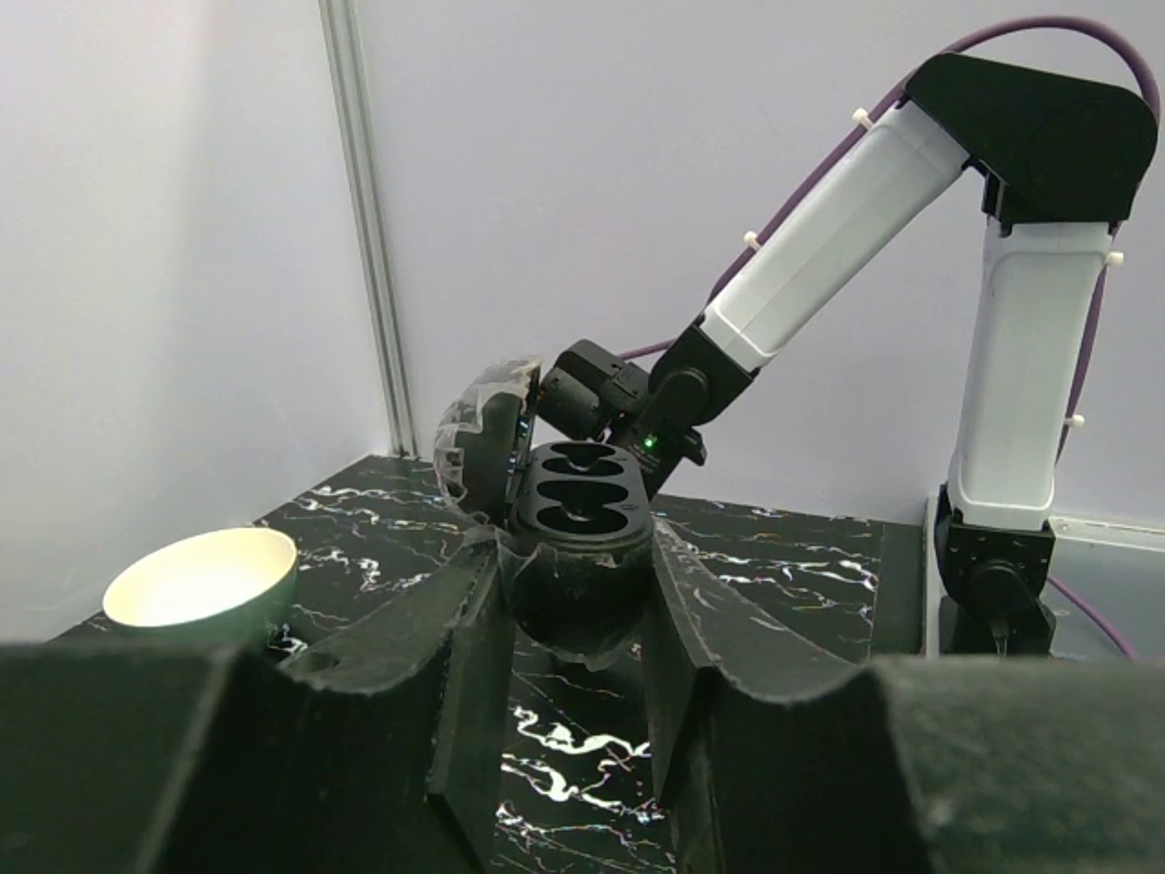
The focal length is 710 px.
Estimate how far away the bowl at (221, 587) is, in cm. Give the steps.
Physical size ≈ 15.5 cm
Opposite edges: (114, 582), (294, 587)
Size in the image = √((294 − 114)² + (587 − 582)²) = 180 px
Distance = focal length × physical size / size in the image = 710 × 15.5 / 180 = 61.1 cm
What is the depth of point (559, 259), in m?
0.885
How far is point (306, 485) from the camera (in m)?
0.943
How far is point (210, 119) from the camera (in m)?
0.748
